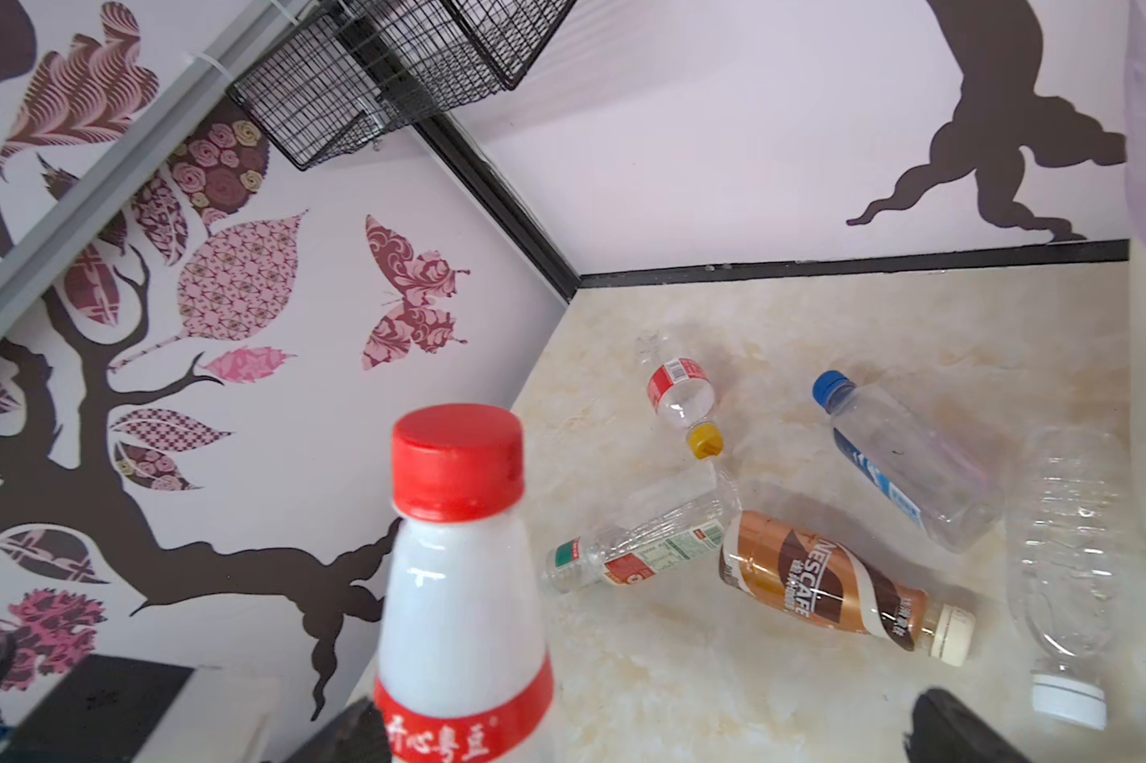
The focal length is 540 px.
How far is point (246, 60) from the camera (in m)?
0.526
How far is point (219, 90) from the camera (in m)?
0.510
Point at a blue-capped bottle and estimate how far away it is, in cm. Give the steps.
Position in the image: (929, 476)
Endpoints: (824, 373), (987, 531)
Apparent size = √((987 - 824)² + (531 - 373)²) = 227 px
Physical size ≈ 16.3 cm
Distance = focal length · physical size / apparent size = 540 · 16.3 / 227 = 38.8 cm
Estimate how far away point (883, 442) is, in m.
0.391
